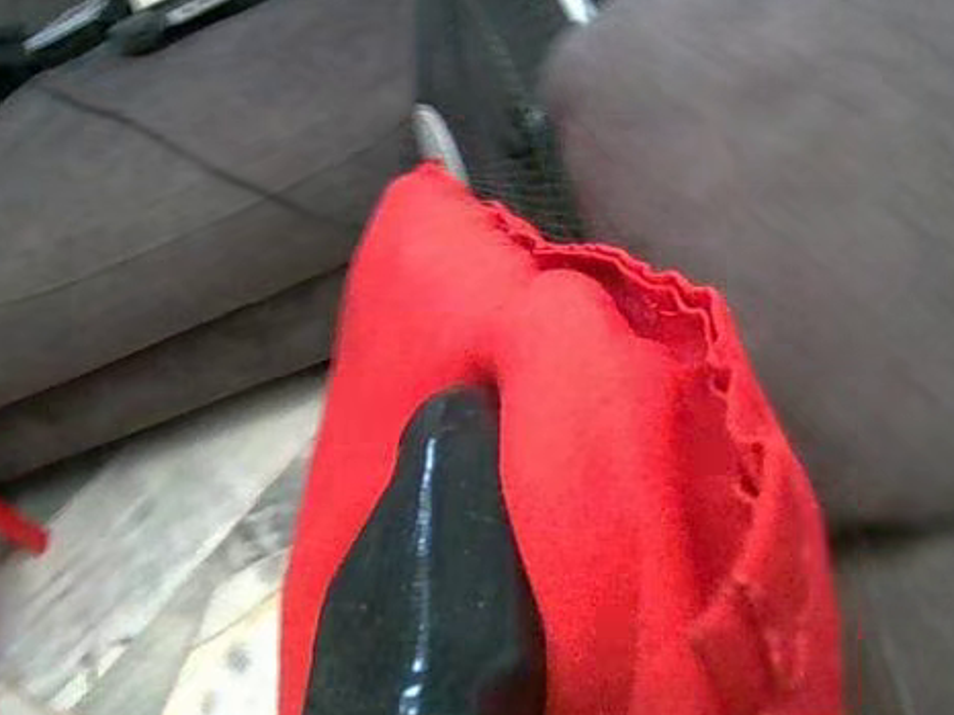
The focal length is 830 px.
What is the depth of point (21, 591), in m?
1.012
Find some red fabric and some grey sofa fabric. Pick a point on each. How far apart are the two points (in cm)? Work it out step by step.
Red fabric: pixel (658, 492), depth ≈ 6.6 cm
Grey sofa fabric: pixel (152, 195), depth ≈ 83.6 cm
Offset in the image plane ≈ 36.1 cm
Depth offset = 83.6 - 6.6 = 77.0 cm
Straight-line distance = √(offset in the image plane² + depth offset²) = √(36.1² + 77.0²) = 85.0 cm
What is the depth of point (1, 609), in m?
1.001
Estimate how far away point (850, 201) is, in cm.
26.9
